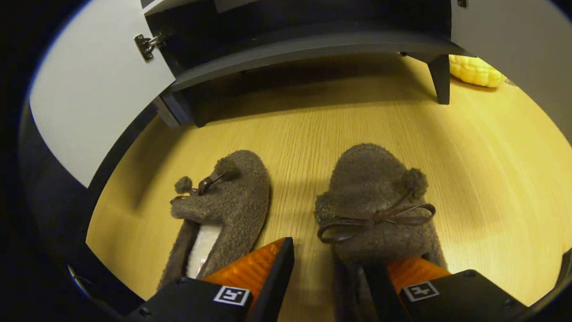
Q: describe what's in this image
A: A gripper with orange-lined fingers is over a pair of fuzzy brown slippers on a light wood surface, in front of a dark cabinet with its white doors open.
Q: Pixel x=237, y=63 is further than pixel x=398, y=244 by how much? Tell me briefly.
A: Around 14.4 centimetres deeper.
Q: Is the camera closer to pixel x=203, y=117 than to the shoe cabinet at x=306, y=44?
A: Nope
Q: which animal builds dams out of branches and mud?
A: a beaver
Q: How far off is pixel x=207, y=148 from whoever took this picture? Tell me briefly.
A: I'd estimate 33.0 centimetres.
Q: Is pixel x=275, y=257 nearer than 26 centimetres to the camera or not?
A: Yep
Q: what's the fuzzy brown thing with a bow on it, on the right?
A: a slipper
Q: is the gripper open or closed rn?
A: open
